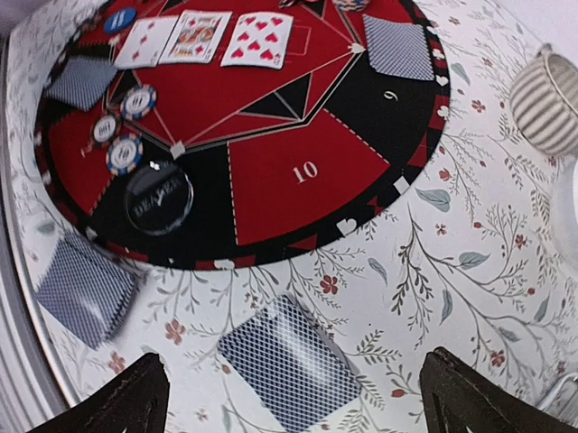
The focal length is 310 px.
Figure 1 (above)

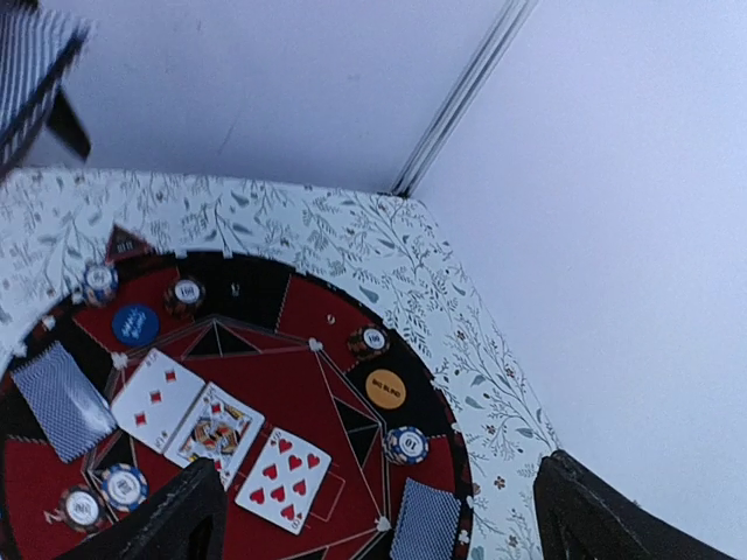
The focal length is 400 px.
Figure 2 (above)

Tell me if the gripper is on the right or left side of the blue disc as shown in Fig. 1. right
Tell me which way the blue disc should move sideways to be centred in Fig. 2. right
